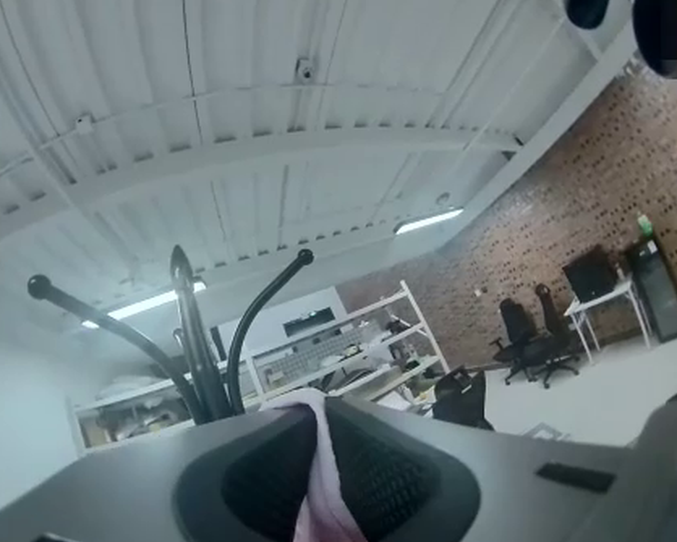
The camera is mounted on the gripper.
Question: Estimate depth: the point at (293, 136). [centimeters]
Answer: 146.6 cm or so.

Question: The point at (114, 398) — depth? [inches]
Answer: Around 63.1 in.

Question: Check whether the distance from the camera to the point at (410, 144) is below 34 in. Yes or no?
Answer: no

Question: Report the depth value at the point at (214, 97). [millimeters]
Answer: Around 1031 mm.

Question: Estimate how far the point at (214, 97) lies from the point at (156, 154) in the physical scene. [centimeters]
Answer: Around 47.6 cm, point to point.

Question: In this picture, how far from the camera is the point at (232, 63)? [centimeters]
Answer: Approximately 92.1 cm.

